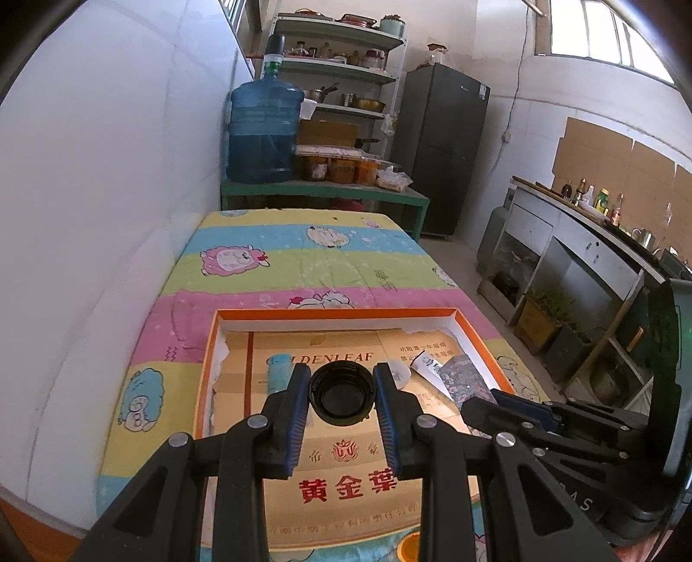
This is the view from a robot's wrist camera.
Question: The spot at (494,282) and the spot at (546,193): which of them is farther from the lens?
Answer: the spot at (494,282)

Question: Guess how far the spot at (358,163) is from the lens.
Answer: 95.4 centimetres

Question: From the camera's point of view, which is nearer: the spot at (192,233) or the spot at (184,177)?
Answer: the spot at (184,177)

